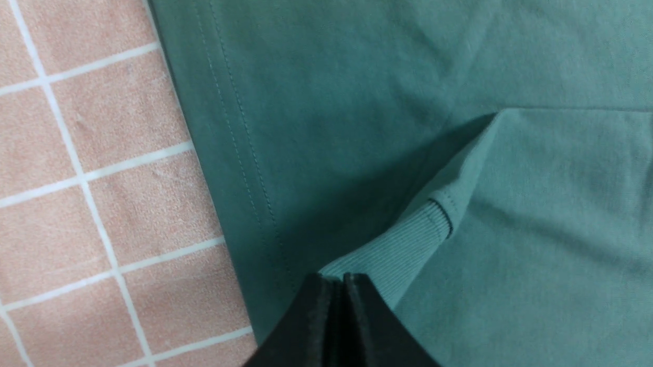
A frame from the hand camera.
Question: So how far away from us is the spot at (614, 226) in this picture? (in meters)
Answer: About 0.18 m.

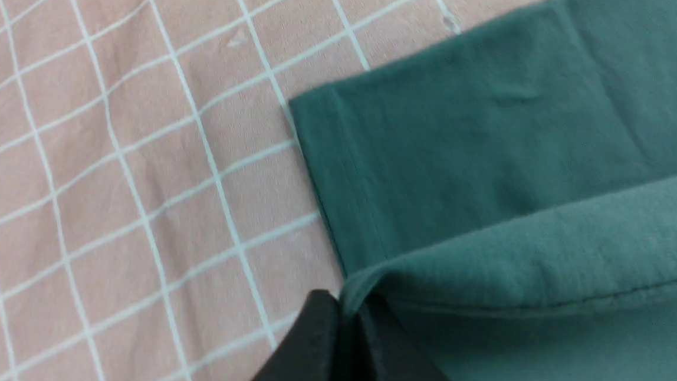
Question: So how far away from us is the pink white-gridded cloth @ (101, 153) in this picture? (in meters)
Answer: About 0.29 m.

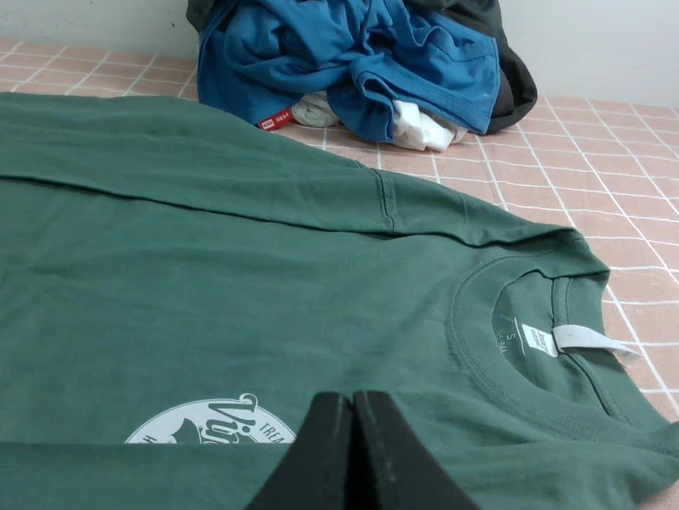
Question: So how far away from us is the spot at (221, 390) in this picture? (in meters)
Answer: About 0.32 m.

